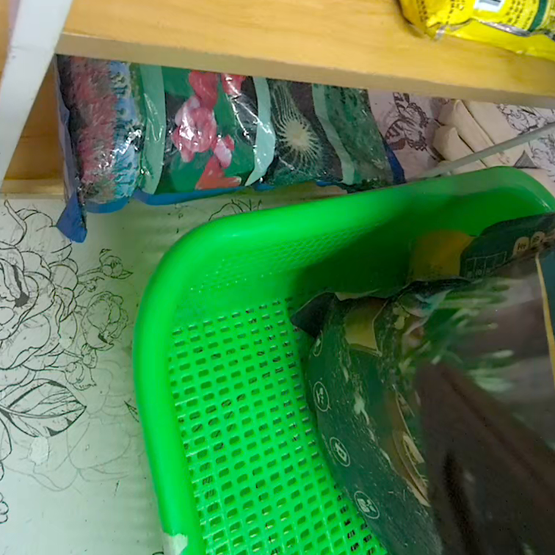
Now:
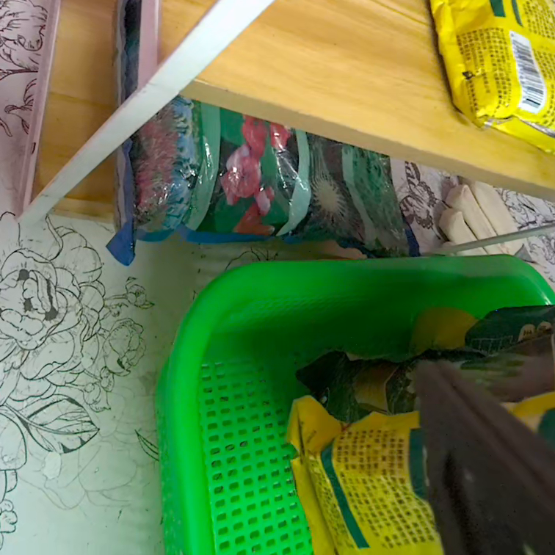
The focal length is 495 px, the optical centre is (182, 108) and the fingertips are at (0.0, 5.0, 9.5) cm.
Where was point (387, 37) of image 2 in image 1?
out of view
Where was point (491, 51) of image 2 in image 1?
out of view
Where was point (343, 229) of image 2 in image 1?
[316, 168]
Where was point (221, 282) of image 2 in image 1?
[184, 244]
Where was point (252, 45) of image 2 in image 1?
out of view
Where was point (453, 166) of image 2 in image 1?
[407, 86]
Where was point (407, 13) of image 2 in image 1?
out of view
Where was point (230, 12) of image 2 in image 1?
out of view
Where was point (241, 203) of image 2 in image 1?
[198, 158]
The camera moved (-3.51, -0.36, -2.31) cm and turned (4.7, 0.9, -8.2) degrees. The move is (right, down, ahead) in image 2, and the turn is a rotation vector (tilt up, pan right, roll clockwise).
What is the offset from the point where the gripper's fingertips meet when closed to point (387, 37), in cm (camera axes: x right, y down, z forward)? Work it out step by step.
Same point in image 1: out of view, so can't triangulate
Depth ≈ 22.4 cm
Right of the camera ≈ 9.3 cm
Down from the camera ≈ -3.0 cm
Offset = (right, down, depth) - fingertips = (9.3, -3.0, 22.4) - (0.0, 5.0, 9.5) = (9.3, -8.0, 12.9) cm
Between the fingers? no
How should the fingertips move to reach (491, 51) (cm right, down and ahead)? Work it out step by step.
Same point in image 1: out of view, so can't triangulate
Depth ≈ 22.9 cm
Right of the camera = (x - centre x) * depth / focal length = (491 - 182) * 22.9 / 495 = 14.3 cm
Down from the camera = (y - centre y) * depth / focal length = (51 - 108) * 22.9 / 495 = -2.6 cm
Offset = (right, down, depth) - fingertips = (14.3, -2.6, 22.9) - (0.0, 5.0, 9.5) = (14.3, -7.6, 13.4) cm
Between the fingers? no
